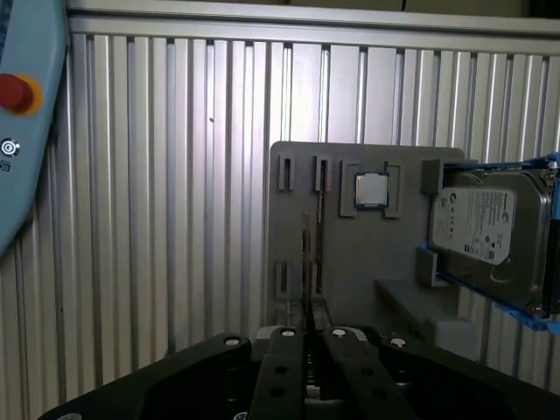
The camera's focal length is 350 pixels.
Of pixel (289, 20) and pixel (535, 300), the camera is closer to pixel (535, 300).
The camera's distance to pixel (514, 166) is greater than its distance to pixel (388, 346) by 0.144m.
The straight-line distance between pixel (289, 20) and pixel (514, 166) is 0.250m.
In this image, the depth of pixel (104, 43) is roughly 0.343m.
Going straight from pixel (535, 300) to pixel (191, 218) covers 0.303m.
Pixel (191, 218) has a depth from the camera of 0.365m.
